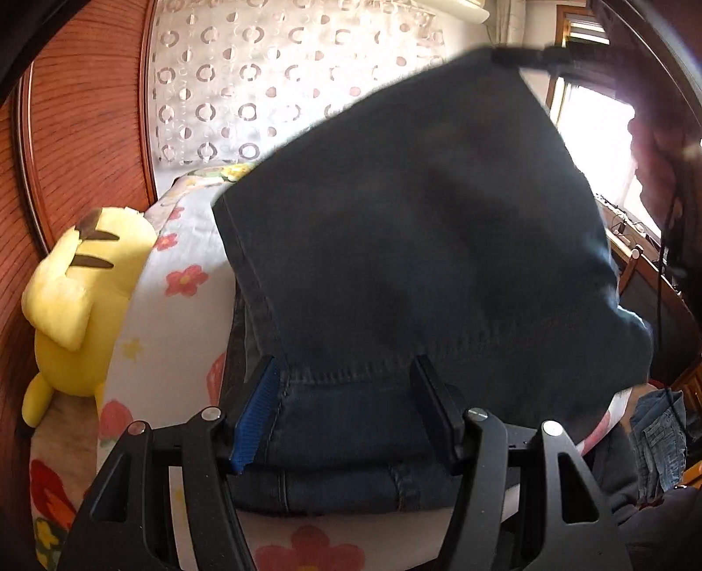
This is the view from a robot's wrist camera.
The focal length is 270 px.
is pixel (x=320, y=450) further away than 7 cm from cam Yes.
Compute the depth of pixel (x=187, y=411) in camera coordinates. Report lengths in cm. Approximately 13.0 cm.
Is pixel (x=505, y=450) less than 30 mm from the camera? No.
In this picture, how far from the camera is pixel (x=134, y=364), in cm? That's 14.1 cm.
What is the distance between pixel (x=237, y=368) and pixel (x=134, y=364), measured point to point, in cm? Roughly 8.1 cm in a straight line.
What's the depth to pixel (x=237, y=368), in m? Close to 0.153 m.
